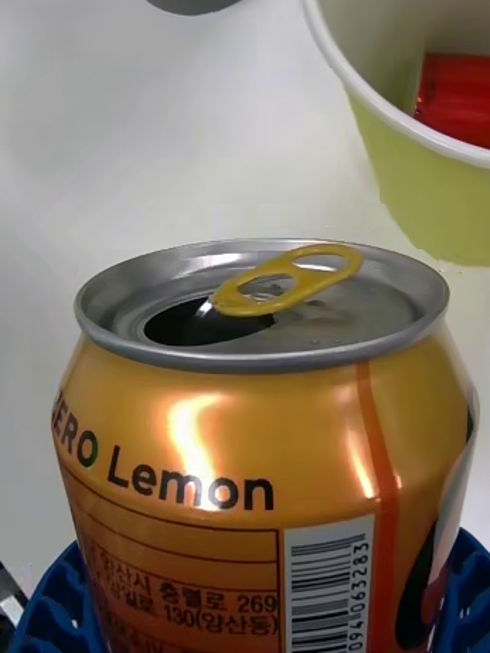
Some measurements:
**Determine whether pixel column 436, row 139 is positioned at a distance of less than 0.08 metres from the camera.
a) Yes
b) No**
b

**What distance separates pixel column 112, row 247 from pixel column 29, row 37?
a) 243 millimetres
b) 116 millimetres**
a

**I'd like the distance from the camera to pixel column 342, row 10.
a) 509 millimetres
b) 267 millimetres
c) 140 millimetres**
b

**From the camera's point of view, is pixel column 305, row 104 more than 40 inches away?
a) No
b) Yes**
a

